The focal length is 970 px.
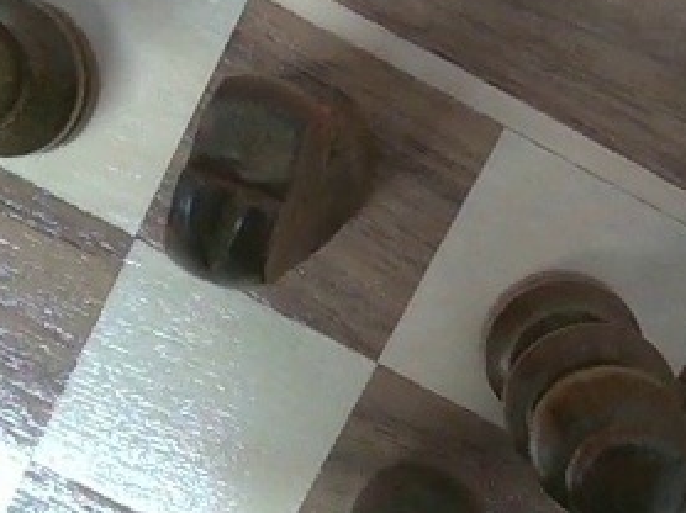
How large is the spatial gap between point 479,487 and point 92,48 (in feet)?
0.214

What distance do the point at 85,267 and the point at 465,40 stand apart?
49 mm

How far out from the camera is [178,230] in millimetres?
71

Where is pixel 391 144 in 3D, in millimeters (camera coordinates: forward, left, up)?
(105, -5, 12)

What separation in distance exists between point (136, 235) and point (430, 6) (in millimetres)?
41

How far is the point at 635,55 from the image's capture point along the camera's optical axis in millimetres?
101

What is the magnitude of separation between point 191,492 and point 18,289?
0.031 metres

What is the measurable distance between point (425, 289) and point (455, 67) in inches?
0.96

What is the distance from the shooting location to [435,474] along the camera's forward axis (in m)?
0.109

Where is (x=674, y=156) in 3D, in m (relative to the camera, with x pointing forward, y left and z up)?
(0.102, -0.036, 0.011)

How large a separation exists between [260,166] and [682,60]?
53mm

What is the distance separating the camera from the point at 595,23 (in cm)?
10.1

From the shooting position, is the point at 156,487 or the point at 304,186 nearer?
the point at 304,186

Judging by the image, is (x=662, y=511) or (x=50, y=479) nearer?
(x=662, y=511)

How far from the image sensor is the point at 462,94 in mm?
103

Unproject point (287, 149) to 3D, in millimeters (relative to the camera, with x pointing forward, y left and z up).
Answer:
(71, 4, 8)

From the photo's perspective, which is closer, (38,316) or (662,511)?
(662,511)

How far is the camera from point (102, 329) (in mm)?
112

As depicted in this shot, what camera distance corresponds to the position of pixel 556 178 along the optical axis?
0.104 m

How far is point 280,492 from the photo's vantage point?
0.113 metres

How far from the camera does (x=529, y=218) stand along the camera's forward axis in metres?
0.105
